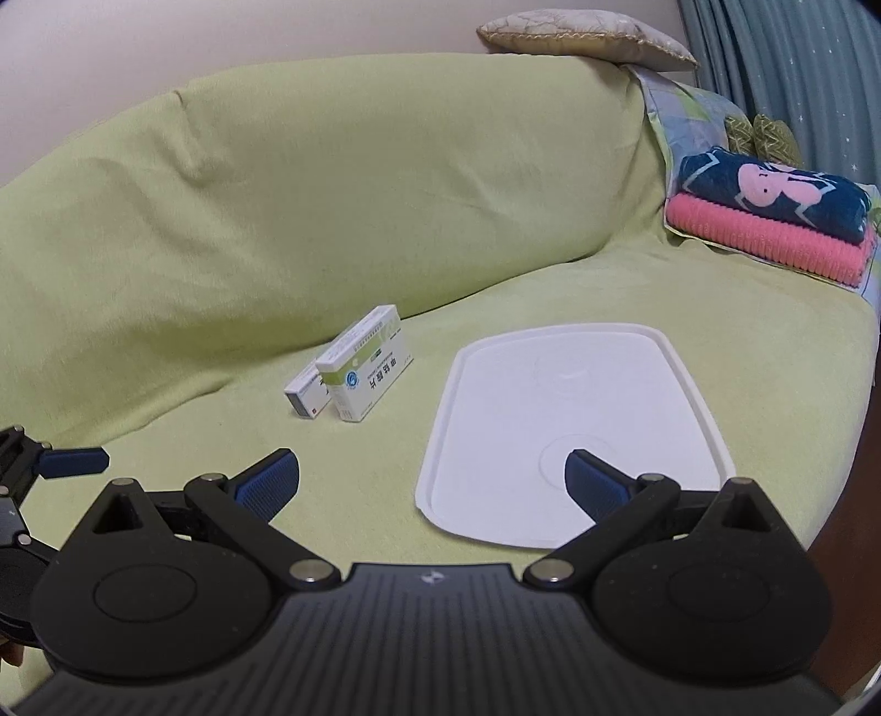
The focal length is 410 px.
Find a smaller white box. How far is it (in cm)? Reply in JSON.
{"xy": [304, 394], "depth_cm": 42.8}
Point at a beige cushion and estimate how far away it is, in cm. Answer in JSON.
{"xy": [583, 36], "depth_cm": 63.5}
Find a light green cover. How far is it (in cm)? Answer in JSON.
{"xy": [342, 209], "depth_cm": 55.5}
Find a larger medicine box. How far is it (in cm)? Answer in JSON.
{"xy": [367, 372], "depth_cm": 41.7}
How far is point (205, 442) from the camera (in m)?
0.429
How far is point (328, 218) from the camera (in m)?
0.552
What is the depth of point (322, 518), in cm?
29.6
